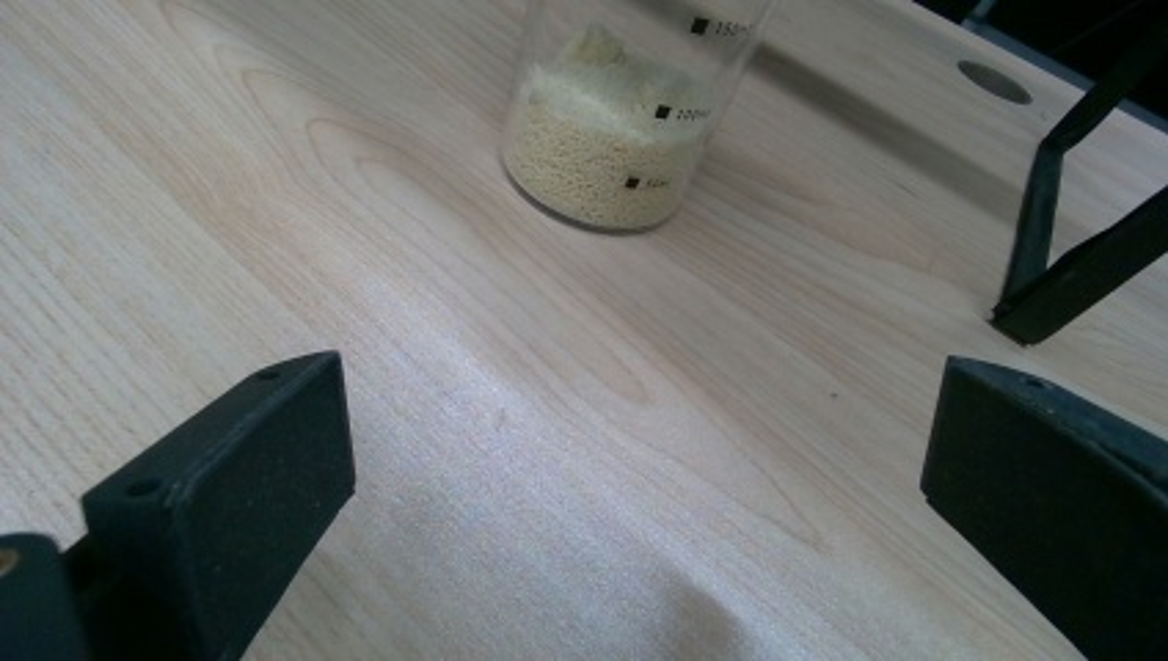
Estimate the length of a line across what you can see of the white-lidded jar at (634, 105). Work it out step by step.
Actual size ≈ 5.4 cm
Edges: (516, 84), (717, 121)
Apparent size = √((717 - 516)² + (121 - 84)²) = 204 px
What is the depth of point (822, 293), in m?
0.184
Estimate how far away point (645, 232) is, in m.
0.180
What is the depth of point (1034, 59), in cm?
145.4
